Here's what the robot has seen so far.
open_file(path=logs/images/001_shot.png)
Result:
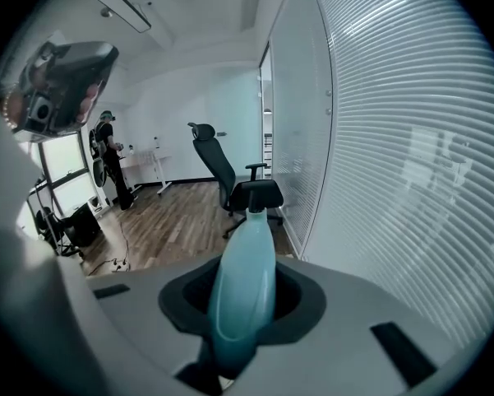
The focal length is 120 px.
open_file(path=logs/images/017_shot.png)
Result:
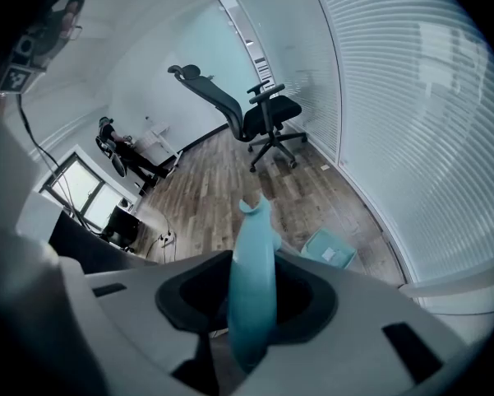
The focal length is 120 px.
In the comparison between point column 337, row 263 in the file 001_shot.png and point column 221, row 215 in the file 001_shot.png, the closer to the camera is point column 337, row 263 in the file 001_shot.png.
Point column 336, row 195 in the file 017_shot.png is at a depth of 2.4 feet.
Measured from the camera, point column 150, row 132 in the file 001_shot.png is 7.1 feet away.
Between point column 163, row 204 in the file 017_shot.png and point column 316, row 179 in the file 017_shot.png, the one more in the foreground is point column 316, row 179 in the file 017_shot.png.
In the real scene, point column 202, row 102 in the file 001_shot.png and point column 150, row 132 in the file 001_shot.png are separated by 4.6 feet, point to point.
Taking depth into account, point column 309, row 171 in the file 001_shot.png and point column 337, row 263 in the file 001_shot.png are 2.0 feet apart.
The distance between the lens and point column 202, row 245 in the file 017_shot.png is 3.3 feet.
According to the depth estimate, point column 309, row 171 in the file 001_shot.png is 2.6 feet from the camera.
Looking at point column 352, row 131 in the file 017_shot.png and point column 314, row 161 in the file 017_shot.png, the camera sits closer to point column 352, row 131 in the file 017_shot.png.
